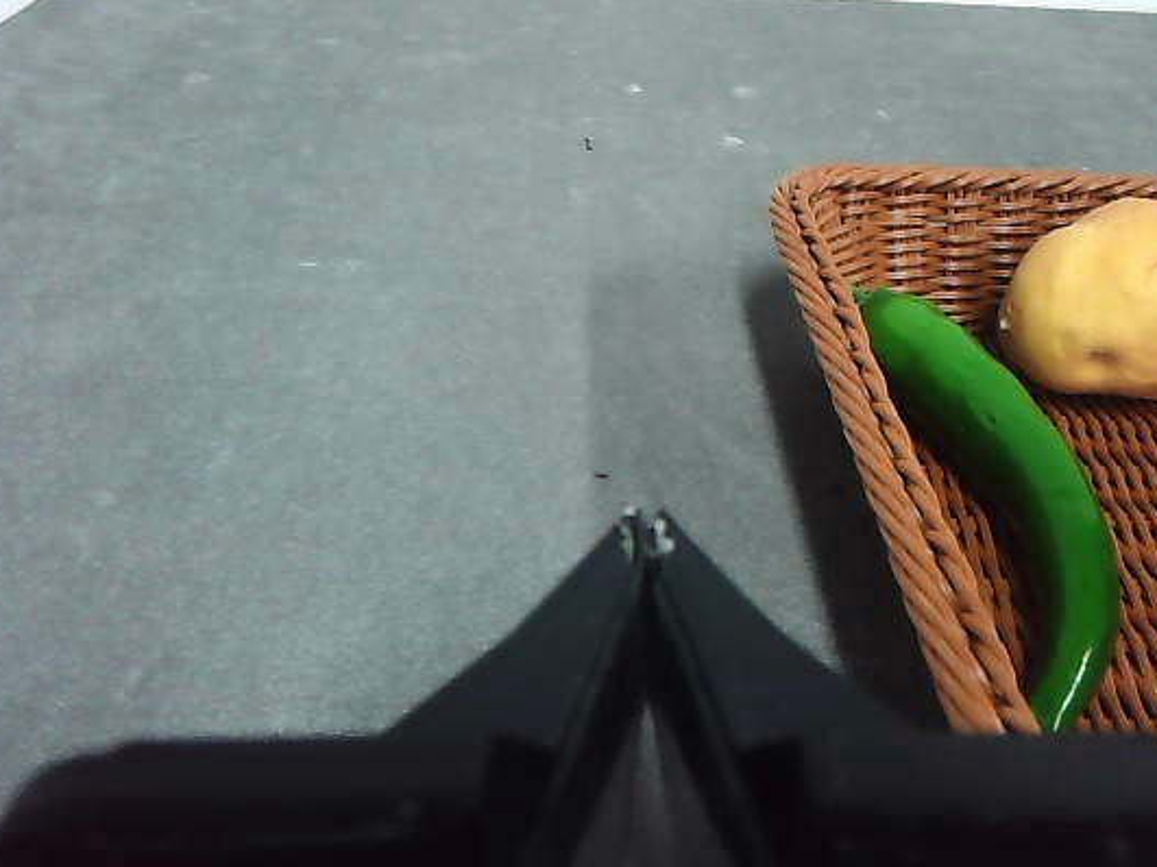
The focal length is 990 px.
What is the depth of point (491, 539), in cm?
28.1
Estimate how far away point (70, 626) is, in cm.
24.8
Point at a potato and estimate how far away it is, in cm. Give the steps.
Position in the image: (1145, 299)
Edges: (1133, 394), (1148, 201)
Size in pixels = sqrt((1148 - 1133)^2 + (394 - 201)^2) = 194 px
Physical size ≈ 6.4 cm
Depth = focal length * physical size / size in pixels = 990 * 6.4 / 194 = 32.7 cm
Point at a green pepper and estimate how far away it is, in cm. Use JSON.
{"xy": [961, 397], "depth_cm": 29.1}
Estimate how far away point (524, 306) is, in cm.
37.9
